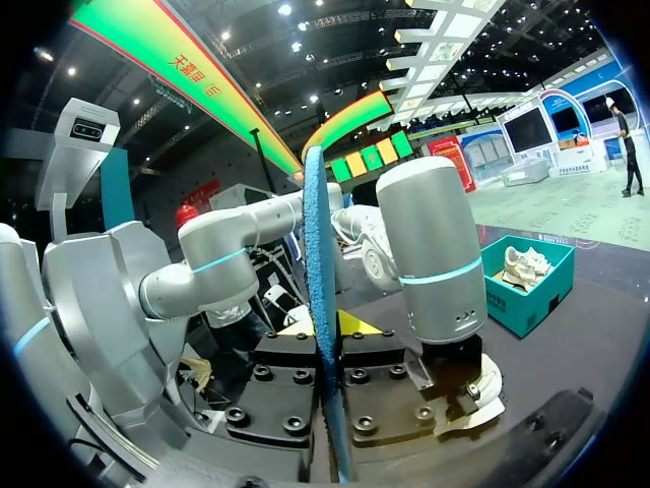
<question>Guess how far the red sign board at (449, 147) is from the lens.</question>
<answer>Depth: 653.9 centimeters.</answer>
